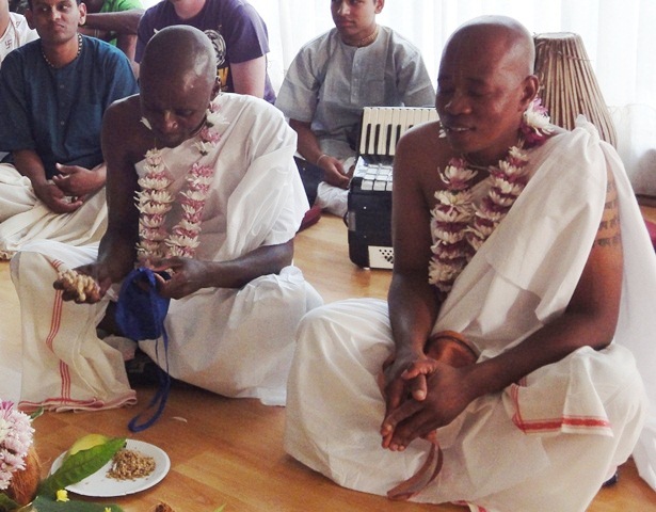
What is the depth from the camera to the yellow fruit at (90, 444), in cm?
256.2
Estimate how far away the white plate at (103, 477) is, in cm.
250.8
